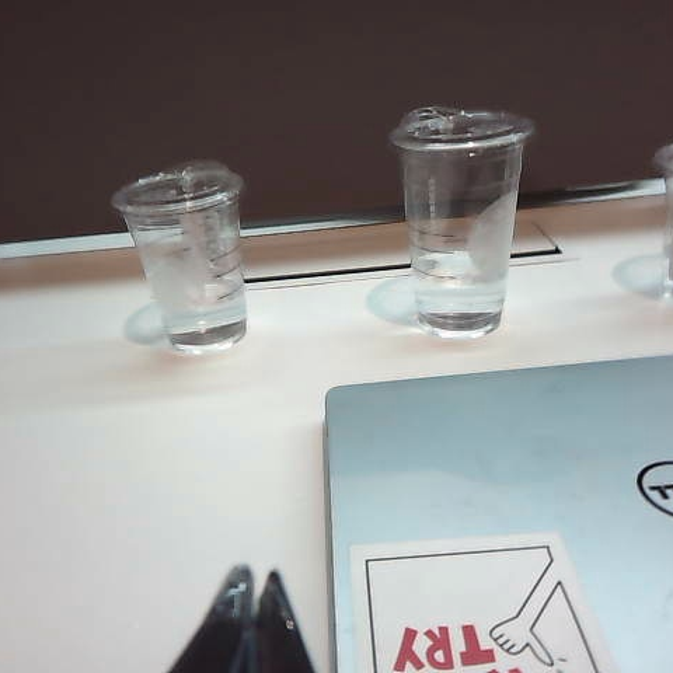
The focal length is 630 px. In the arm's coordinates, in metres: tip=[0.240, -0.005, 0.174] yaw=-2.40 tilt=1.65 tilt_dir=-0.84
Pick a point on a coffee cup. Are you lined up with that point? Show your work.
Coffee cup: pixel (460, 226)
Where the gripper would land if it went straight down: below the picture
Offset right in the picture ≈ 0.096 m
Offset up in the picture ≈ 0.352 m
Picture right, in the arm's axes = (cos(yaw), sin(yaw)) = (cos(-2.40), sin(-2.40)) = (-0.737, -0.675)
Picture up, in the arm's axes = (-sin(yaw), cos(yaw)) = (0.675, -0.737)
Move = offset right * picture right + offset up * picture up = 0.096 * (-0.737, -0.675) + 0.352 * (0.675, -0.737) = (0.167, -0.324) m
Goal = tip + move = (0.240, -0.005) + (0.167, -0.324) = (0.407, -0.329) m
Length of the move = sqrt(0.167^2 + (-0.324)^2) = 0.365 m
Lined up (within 0.02 m)? 0.365 >= 0.02, so no
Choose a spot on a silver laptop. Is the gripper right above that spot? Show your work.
Silver laptop: pixel (532, 464)
Where the gripper would land if it went straight down: below the picture
Offset right in the picture ≈ 0.099 m
Offset up in the picture ≈ 0.191 m
Picture right, in the arm's axes = (cos(yaw), sin(yaw)) = (cos(-2.40), sin(-2.40)) = (-0.737, -0.675)
Picture up, in the arm's axes = (-sin(yaw), cos(yaw)) = (0.675, -0.737)
Move = offset right * picture right + offset up * picture up = 0.099 * (-0.737, -0.675) + 0.191 * (0.675, -0.737) = (0.056, -0.208) m
Goal = tip + move = (0.240, -0.005) + (0.056, -0.208) = (0.296, -0.213) m
Length of the move = sqrt(0.056^2 + (-0.208)^2) = 0.215 m
Lined up (within 0.02 m)? 0.215 >= 0.02, so no
